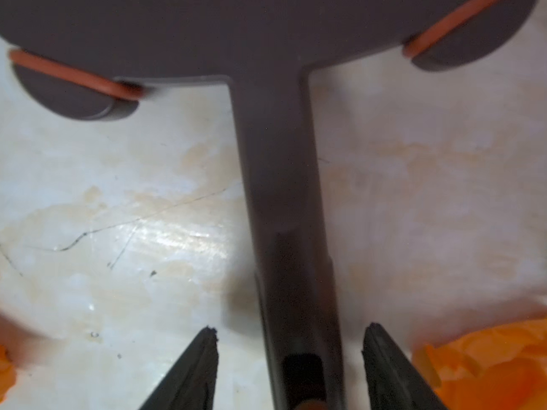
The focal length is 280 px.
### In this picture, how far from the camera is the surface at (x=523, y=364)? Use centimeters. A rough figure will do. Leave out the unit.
9

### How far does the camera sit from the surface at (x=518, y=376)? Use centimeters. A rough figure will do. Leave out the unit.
9

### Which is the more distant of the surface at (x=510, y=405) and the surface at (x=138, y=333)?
surface at (x=138, y=333)

